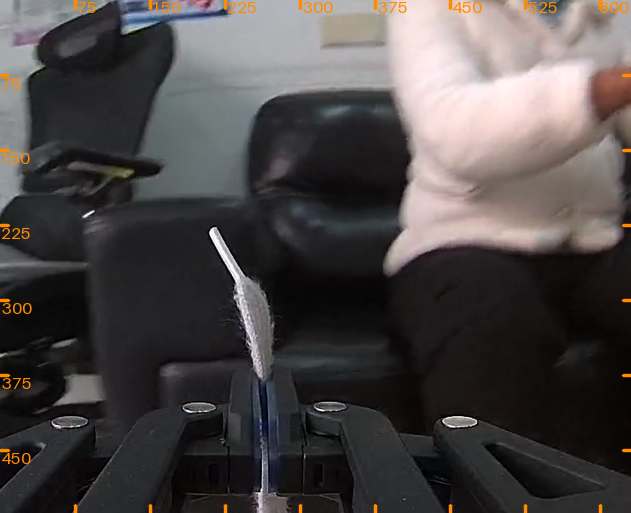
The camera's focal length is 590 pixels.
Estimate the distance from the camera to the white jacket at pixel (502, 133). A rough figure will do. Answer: Looking through the camera, the white jacket at pixel (502, 133) is about 630 mm away.
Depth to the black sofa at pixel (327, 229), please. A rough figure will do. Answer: The black sofa at pixel (327, 229) sits 1149 mm from the camera.
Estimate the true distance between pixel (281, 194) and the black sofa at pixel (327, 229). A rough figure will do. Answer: The straight-line distance between pixel (281, 194) and the black sofa at pixel (327, 229) is 135 mm.
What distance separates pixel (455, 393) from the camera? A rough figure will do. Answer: Pixel (455, 393) lies at roughly 565 mm from the camera.
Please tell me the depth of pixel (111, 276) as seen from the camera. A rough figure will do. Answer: From the lens, pixel (111, 276) is about 635 mm away.
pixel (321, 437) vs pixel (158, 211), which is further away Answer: In this photo, of pixel (321, 437) and pixel (158, 211), the more distant one is pixel (158, 211).
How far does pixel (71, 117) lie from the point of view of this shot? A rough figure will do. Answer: In this image, the depth of pixel (71, 117) is roughly 1283 mm.
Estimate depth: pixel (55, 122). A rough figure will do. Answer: The photo places pixel (55, 122) at a depth of 1311 mm.
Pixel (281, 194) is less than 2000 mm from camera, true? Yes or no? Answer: Yes
